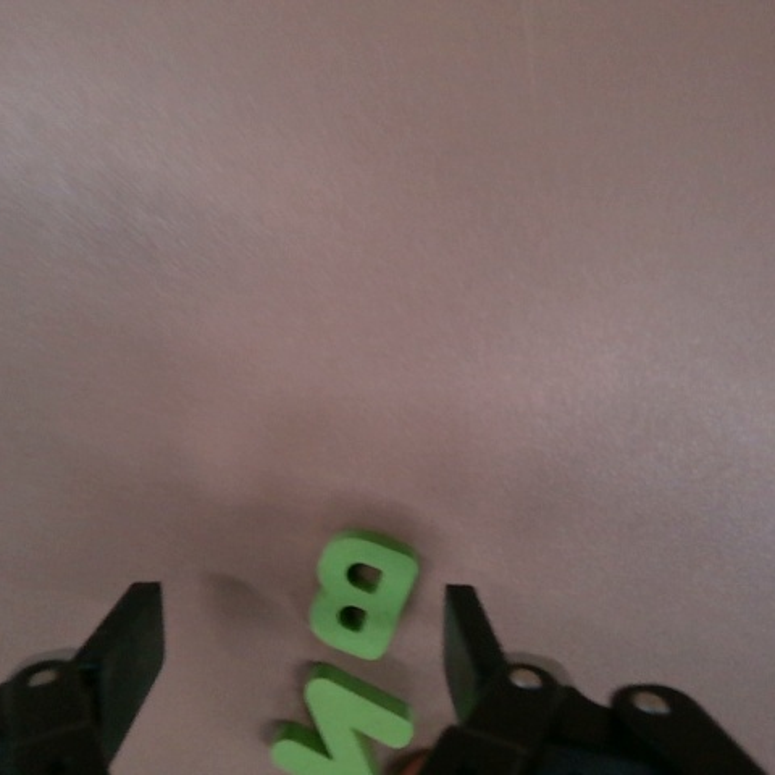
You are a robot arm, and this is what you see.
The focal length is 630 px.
In gripper coordinates, the vertical delta from the gripper's pointing axis to the green letter near (356, 612) is 0.003m up.
Laterally, the green letter near (356, 612) lies away from the gripper tips by 0.014m right.
